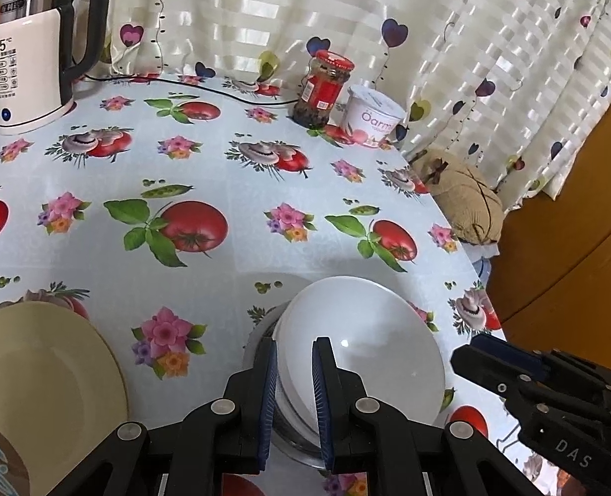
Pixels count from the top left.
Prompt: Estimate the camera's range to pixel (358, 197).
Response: 414 millimetres

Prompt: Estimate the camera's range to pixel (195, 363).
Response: 204 millimetres

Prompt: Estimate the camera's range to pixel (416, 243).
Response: 398 millimetres

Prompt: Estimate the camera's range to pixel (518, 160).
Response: 769 millimetres

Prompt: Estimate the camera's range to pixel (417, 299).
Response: 329 millimetres

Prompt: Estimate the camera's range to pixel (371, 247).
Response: 356 millimetres

